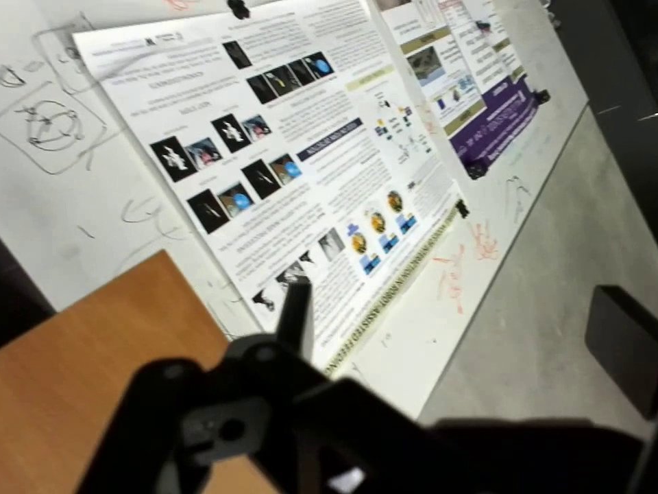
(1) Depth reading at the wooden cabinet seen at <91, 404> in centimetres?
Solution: 36.5 centimetres
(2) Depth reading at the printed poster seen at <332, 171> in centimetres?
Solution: 134.1 centimetres
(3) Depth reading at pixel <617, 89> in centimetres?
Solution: 362.1 centimetres
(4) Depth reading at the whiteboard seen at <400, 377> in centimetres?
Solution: 132.2 centimetres
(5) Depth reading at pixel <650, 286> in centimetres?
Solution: 306.6 centimetres
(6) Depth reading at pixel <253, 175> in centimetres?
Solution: 115.6 centimetres
